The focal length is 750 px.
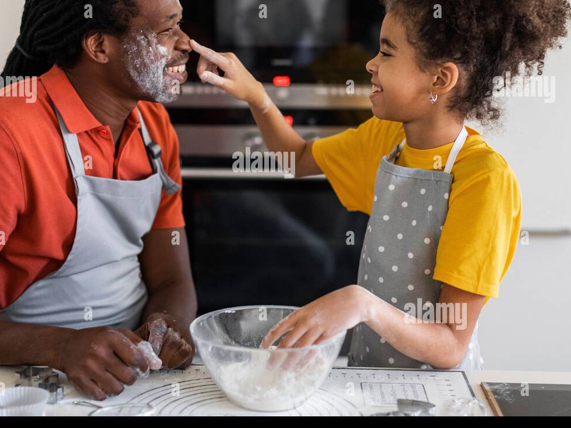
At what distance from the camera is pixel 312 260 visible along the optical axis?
7.37ft

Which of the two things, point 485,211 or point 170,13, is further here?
point 170,13

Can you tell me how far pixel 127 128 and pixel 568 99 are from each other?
1341 millimetres

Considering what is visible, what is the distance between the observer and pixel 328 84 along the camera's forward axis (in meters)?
2.22

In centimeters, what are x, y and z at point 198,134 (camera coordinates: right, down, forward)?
(-26, -24, 223)

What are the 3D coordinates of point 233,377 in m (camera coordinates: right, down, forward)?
(-0.06, 0.20, 0.94)

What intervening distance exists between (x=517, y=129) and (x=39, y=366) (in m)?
1.58

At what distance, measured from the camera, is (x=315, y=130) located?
2237 mm

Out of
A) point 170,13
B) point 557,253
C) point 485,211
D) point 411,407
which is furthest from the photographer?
point 557,253

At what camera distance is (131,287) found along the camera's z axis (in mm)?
1417

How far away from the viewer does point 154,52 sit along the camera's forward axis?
53.9 inches

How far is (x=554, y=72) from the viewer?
7.07 feet

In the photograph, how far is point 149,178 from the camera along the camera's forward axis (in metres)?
1.42

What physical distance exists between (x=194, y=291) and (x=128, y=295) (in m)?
0.15

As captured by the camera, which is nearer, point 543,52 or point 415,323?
point 415,323

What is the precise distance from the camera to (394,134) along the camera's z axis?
149 cm

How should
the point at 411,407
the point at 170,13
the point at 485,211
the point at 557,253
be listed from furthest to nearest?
the point at 557,253
the point at 170,13
the point at 485,211
the point at 411,407

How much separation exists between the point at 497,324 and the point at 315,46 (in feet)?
3.19

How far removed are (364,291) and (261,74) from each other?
1313 mm

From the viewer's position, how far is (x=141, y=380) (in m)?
1.03

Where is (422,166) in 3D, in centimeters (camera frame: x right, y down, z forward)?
(24, -8, 132)

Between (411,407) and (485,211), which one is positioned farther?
(485,211)

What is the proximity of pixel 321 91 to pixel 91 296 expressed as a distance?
113 cm
